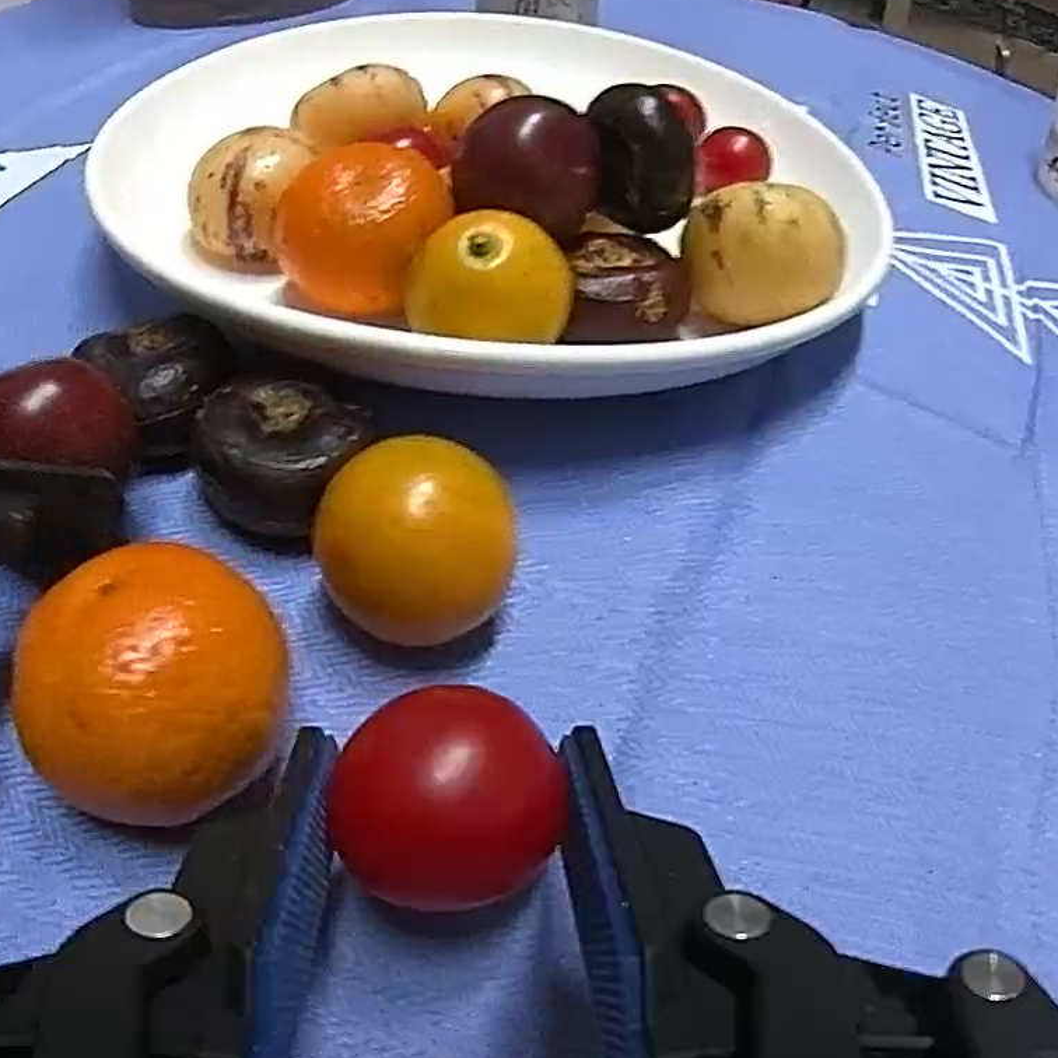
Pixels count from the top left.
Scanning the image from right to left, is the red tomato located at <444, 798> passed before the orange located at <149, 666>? Yes
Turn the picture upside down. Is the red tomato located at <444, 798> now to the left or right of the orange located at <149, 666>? Left
